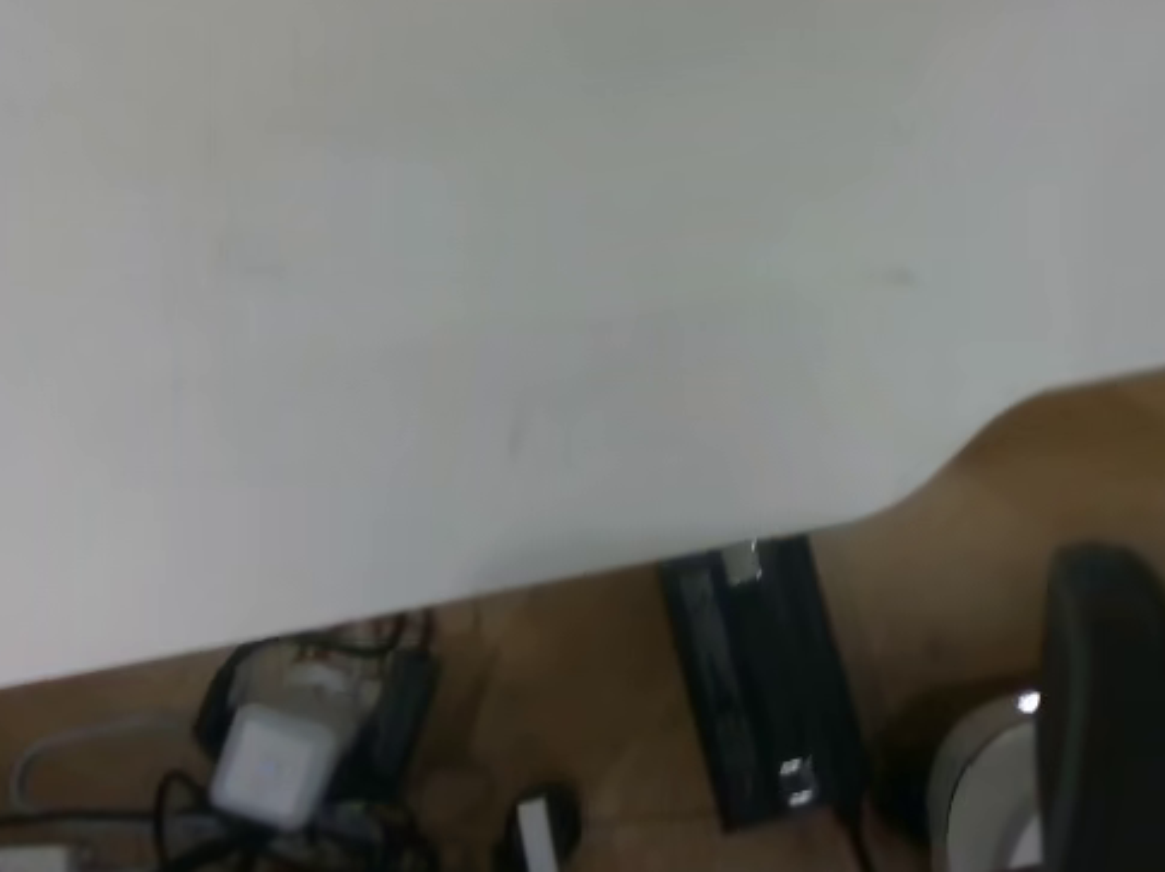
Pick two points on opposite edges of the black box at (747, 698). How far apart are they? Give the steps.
Real span ≈ 13.7 cm
Edges: (694, 712), (845, 673)
Span in pixels = √((845 − 694)² + (712 − 673)²) = 156 px
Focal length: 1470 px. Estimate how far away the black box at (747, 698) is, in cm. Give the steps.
Depth = focal length × real span / span in pixels = 1470 × 13.7 / 156 = 129.1 cm
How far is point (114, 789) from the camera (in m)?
1.27
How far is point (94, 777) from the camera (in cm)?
127.1
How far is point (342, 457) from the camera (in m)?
0.39
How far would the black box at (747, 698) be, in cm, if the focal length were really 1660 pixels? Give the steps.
Depth = focal length × real span / span in pixels = 1660 × 13.7 / 156 = 145.8 cm
